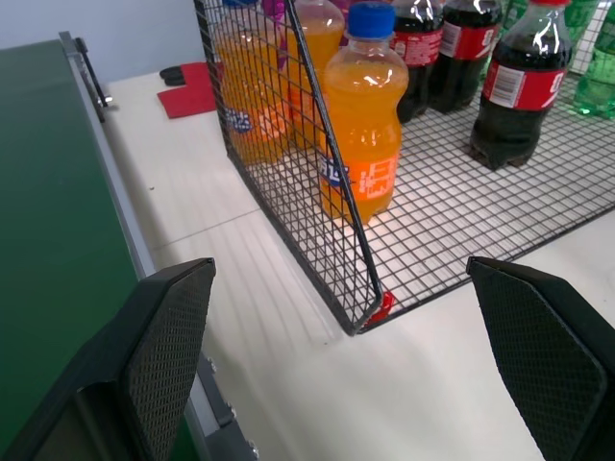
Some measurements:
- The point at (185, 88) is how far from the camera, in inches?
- 20.2 inches
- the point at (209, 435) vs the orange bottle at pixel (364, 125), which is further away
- the orange bottle at pixel (364, 125)
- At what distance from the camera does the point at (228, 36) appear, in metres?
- 0.302 metres
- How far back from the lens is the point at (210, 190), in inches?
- 14.2 inches
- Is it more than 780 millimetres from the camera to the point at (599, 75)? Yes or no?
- no
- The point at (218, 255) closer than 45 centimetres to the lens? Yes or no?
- yes
